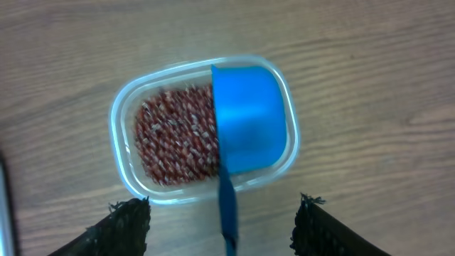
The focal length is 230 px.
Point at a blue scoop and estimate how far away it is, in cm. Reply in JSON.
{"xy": [247, 93], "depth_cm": 16.1}
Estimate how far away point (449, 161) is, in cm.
28.3
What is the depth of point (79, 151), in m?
0.26
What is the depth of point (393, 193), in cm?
27.7
